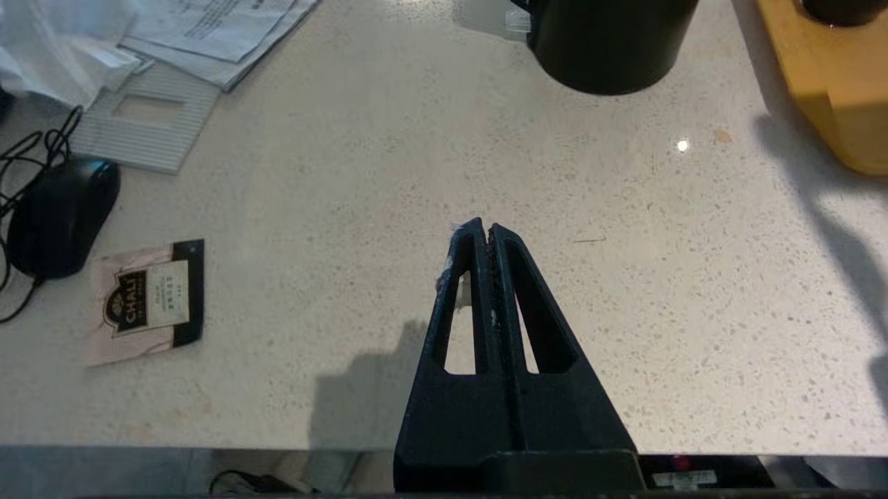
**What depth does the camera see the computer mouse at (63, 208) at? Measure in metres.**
Roughly 0.369 m from the viewpoint.

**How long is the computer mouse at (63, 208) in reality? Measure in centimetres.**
About 11.0 cm.

